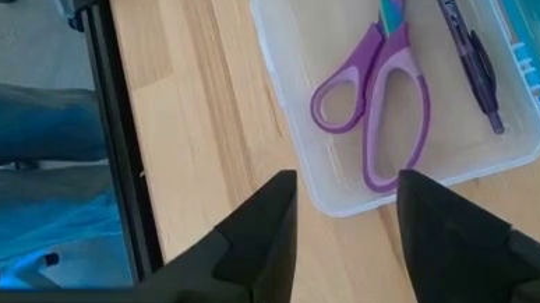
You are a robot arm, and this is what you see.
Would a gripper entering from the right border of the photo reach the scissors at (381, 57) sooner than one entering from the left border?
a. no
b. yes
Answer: b.
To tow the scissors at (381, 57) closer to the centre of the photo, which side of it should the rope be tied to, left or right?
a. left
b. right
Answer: a.
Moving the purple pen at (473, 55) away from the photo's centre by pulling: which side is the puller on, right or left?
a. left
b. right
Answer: b.
